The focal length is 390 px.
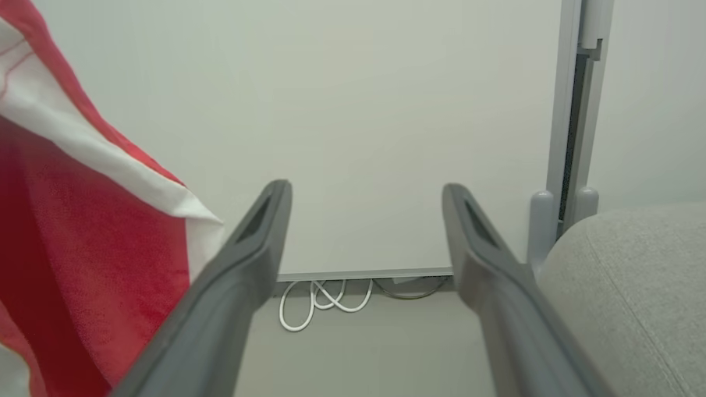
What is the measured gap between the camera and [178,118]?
0.684 m

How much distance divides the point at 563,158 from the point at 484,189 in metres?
0.147

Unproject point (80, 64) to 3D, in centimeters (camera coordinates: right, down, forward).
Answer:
(-47.0, -23.2, 65.4)

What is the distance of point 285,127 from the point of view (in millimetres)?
671

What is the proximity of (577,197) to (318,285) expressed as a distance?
0.561 meters

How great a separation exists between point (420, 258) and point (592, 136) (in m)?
0.385

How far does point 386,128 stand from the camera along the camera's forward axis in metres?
0.653

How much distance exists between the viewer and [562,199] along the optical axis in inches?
27.43

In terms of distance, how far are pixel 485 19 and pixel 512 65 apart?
3.35 inches

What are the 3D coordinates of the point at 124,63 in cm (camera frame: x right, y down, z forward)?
(-38.9, -23.0, 64.6)

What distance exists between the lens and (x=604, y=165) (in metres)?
0.650

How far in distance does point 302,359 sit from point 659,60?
2.592ft

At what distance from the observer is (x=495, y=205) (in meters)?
0.701

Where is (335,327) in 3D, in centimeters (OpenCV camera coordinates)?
(-3.6, 25.6, 78.5)

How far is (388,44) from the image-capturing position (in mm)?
587

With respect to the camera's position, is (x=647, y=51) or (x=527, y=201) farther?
(x=527, y=201)

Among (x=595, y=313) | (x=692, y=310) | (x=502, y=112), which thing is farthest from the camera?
(x=502, y=112)

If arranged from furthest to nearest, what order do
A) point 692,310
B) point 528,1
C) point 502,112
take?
point 502,112
point 528,1
point 692,310

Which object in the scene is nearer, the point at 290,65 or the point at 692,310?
the point at 692,310

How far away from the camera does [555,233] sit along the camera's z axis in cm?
72.2

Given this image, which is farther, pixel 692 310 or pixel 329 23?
pixel 329 23

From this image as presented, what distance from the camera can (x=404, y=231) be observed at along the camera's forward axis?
0.747m

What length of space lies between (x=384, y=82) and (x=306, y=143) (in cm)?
17.7
